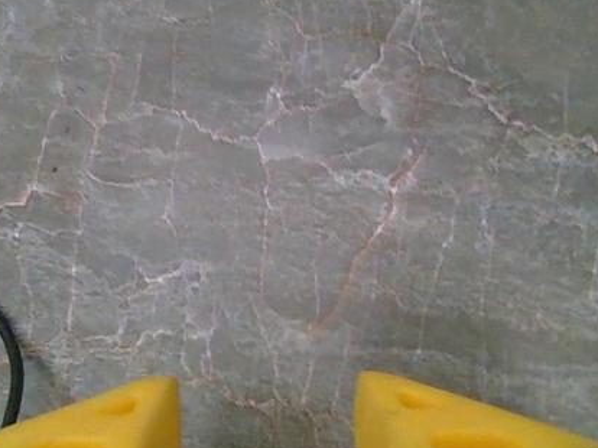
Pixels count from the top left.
### How long would a straight line from pixel (455, 2) to pixel (142, 143) be? Use inches.
3.0 in

### Give the depth of pixel (455, 2) relative to the camera. Use inches.
4.8 in

### Could you estimate how far pixel (325, 362) is from the camera? Use inches.
4.4 in

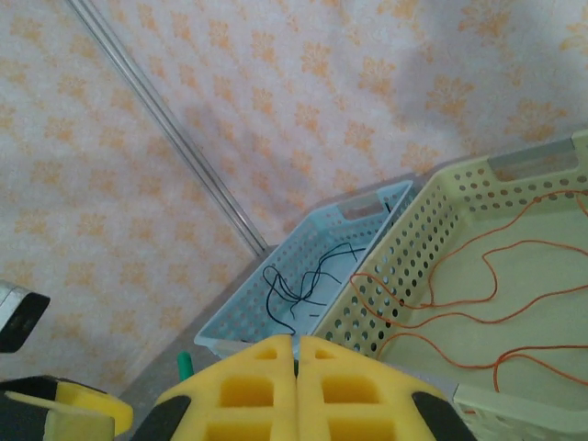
### How long would a straight line from pixel (83, 96) to pixel (372, 252) be? Use inches.
26.7 in

### Give the depth of pixel (205, 67) relative to the camera. Use inches.
25.4 in

### Could you estimate how far pixel (475, 104) is from the camera? Use inches.
15.9 in

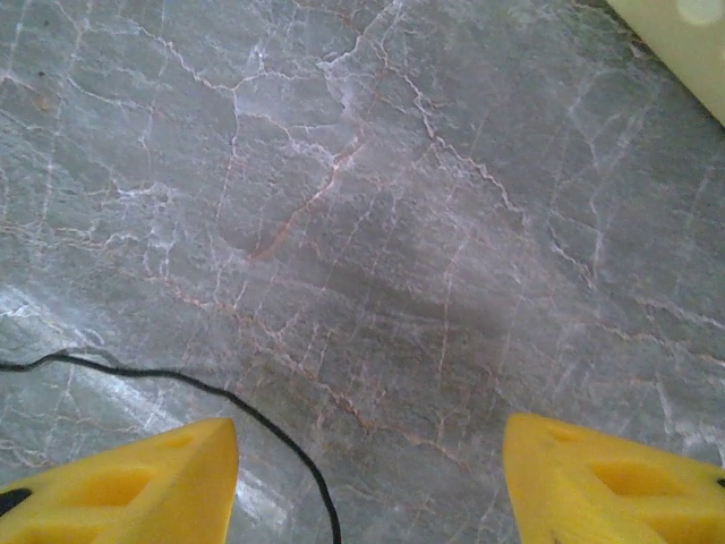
### How long would a straight line from pixel (87, 452) to pixel (297, 88) be? Use inches.
4.4 in

### Give the depth of pixel (352, 147) relative to the camera. Use inches.
4.5 in

### Could you estimate how far pixel (356, 317) is from the camera? Use inches.
4.6 in

